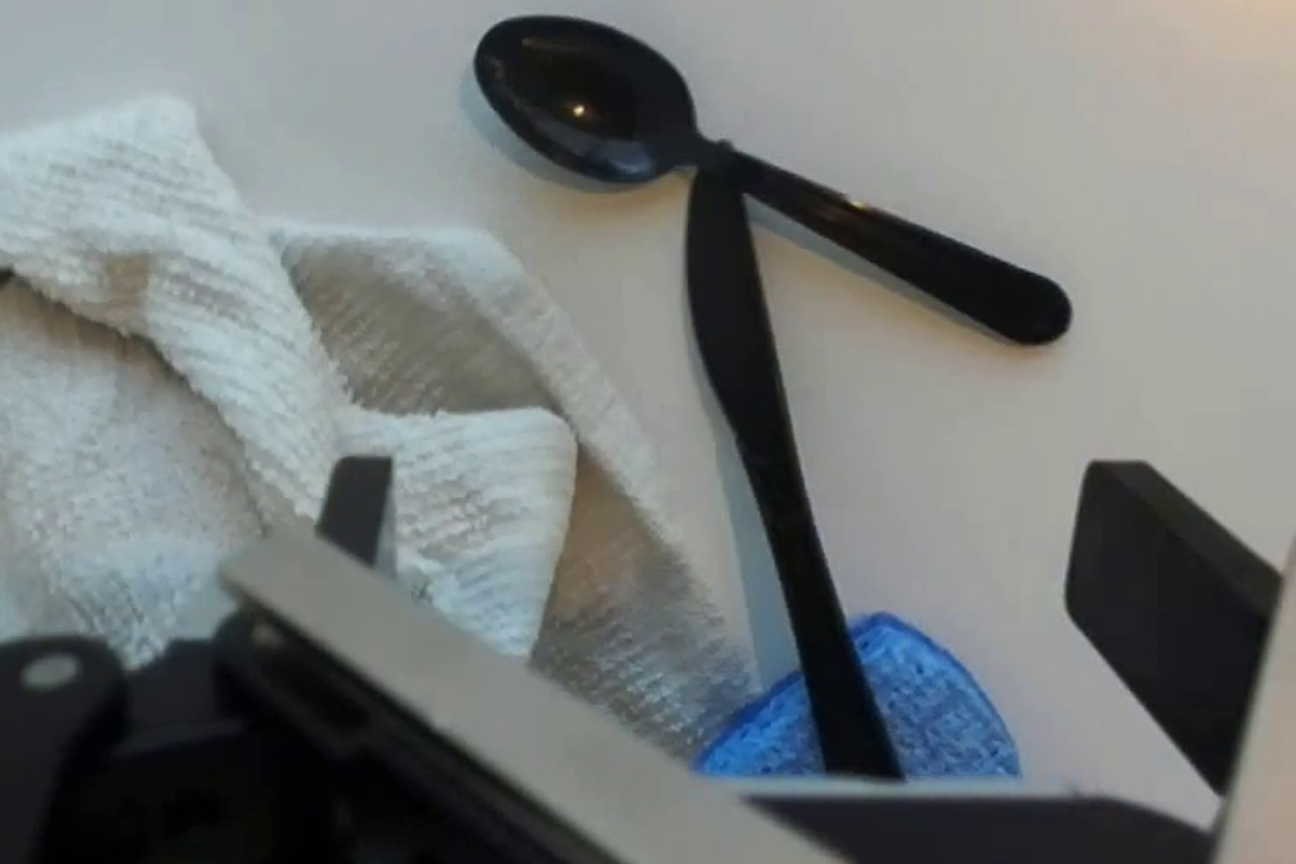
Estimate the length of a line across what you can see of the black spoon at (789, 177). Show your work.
True size ≈ 15.4 cm
Edge pixels: (475, 52), (1058, 285)
Size in the image = √((1058 - 475)² + (285 - 52)²) = 628 px
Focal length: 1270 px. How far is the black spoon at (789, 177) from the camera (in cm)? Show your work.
Depth = focal length × true size / size in the image = 1270 × 15.4 / 628 = 31.1 cm
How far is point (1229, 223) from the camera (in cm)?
29.6
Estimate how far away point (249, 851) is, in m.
0.112
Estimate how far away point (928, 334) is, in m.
0.313
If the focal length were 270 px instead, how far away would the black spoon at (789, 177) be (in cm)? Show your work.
Depth = focal length × true size / size in the image = 270 × 15.4 / 628 = 6.6 cm
